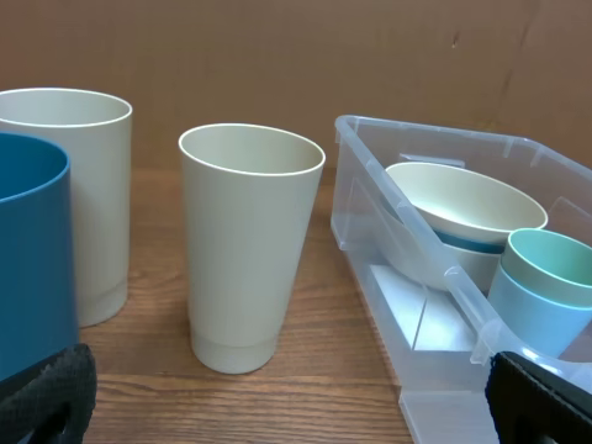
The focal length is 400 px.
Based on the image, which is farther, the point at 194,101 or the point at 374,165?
the point at 194,101

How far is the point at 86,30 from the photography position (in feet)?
1.63

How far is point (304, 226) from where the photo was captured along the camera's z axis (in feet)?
0.83

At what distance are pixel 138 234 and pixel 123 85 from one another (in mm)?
226

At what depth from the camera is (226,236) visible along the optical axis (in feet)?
0.76

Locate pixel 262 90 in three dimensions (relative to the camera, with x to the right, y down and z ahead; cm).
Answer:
(-4.7, -18.2, 55.7)

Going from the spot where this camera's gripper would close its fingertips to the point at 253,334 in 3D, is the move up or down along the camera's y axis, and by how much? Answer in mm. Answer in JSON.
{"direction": "down", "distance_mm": 45}

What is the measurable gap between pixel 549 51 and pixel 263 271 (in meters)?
0.56

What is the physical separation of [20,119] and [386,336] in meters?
0.33

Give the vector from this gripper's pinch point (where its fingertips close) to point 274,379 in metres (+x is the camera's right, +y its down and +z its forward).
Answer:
(-0.015, 0.084, 0.205)

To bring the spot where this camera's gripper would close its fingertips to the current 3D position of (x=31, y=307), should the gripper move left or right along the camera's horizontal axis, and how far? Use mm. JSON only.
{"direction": "left", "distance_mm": 128}

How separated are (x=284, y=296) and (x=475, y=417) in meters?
0.15

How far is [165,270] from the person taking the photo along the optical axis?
0.39m

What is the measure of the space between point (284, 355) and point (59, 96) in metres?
0.27

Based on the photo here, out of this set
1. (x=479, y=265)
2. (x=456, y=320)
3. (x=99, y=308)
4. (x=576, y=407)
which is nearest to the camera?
(x=576, y=407)

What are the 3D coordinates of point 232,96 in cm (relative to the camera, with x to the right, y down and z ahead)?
(-8.8, -17.4, 55.8)

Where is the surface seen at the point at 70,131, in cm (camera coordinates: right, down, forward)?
(-13.6, -5.5, 24.0)

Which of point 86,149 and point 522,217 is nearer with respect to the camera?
point 86,149

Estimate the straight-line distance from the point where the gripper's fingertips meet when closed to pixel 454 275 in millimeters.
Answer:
148

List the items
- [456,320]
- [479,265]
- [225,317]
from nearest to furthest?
[456,320], [225,317], [479,265]

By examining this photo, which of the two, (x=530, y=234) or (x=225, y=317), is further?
(x=530, y=234)

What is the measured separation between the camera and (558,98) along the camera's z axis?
1.975 ft

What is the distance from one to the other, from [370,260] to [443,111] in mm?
327

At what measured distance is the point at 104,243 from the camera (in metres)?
0.29

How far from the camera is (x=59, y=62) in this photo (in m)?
0.51

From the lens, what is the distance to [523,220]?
430mm

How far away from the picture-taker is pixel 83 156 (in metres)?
0.25
